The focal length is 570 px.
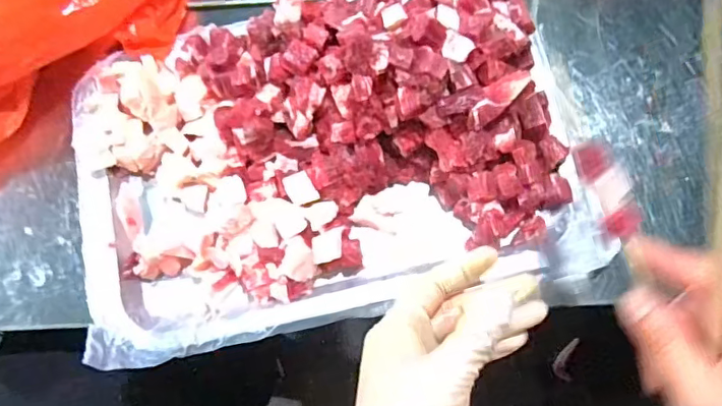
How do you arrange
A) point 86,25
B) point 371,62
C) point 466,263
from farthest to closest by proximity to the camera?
point 86,25
point 371,62
point 466,263

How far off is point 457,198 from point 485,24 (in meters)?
0.105

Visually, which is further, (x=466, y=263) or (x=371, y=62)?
(x=371, y=62)

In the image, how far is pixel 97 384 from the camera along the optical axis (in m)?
0.408

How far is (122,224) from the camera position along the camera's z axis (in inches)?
14.62

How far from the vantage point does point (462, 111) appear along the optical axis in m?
0.333

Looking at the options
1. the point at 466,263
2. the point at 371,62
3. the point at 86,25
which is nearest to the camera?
the point at 466,263

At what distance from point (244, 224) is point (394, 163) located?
4.05 inches

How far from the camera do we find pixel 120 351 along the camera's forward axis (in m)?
0.335

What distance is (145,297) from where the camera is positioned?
1.180ft

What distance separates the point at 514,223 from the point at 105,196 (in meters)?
0.262

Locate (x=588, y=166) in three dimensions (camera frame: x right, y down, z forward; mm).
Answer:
(151, -23, 377)

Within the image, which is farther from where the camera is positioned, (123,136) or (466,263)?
(123,136)

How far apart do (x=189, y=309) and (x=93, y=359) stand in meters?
0.061

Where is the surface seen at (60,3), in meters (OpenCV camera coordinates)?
(-0.182, -0.119, 0.360)

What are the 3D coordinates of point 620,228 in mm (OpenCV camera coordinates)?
(165, 17, 358)

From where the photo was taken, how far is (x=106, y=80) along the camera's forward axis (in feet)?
1.264

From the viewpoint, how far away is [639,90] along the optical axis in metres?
0.392

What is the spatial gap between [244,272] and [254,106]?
10.1 cm

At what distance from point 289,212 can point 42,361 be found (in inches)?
8.34

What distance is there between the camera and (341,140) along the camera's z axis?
0.349 m

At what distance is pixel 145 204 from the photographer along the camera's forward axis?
0.383 m
